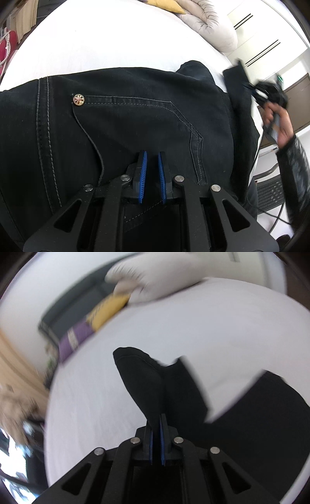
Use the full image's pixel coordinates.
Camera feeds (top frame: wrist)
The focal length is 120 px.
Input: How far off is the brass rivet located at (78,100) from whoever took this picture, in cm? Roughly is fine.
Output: Roughly 9cm
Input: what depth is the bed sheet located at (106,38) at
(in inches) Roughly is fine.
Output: Roughly 7in
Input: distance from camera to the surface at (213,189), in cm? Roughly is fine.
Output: Roughly 6cm
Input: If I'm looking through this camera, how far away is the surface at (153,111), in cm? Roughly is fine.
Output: Roughly 14cm
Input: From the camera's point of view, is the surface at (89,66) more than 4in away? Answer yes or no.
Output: Yes
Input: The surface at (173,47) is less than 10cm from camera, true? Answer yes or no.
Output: No
